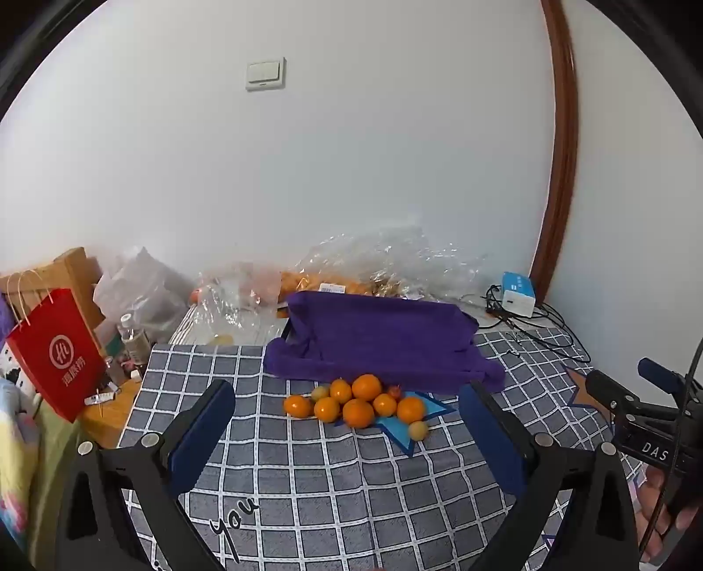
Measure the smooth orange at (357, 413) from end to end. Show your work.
Physical span: about 4.0 cm
Edge pixels: (342, 413), (374, 413)
Span in the image = 374 - 342 = 32 px
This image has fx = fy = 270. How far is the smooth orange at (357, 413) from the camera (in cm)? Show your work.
Depth = focal length * physical span / span in the image = 270 * 4.0 / 32 = 33.8 cm
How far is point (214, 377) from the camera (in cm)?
37.4
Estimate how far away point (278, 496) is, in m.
0.23
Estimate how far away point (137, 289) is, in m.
0.48
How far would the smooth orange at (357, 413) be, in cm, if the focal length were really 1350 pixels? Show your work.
Depth = focal length * physical span / span in the image = 1350 * 4.0 / 32 = 168.8 cm
